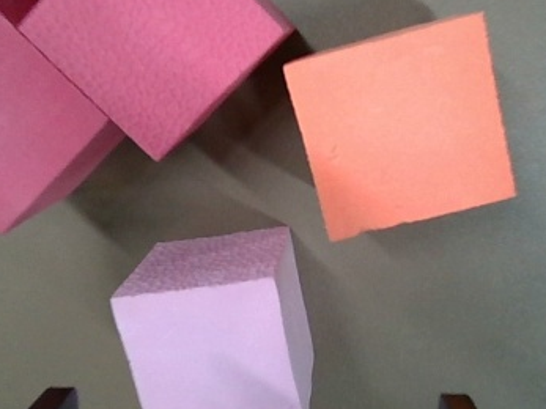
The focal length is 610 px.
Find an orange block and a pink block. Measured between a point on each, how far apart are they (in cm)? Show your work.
Orange block: pixel (398, 117), depth ~ 18.9 cm
Pink block: pixel (210, 313), depth ~ 21.1 cm
Gap across the image ~ 9.0 cm
Depth gap = 21.1 - 18.9 = 2.2 cm
Total distance = sqrt(gap across the image**2 + depth gap**2) = sqrt(9.0**2 + 2.2**2) = 9.3 cm
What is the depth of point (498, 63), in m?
0.24
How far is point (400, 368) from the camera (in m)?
0.28
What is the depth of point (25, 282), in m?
0.28
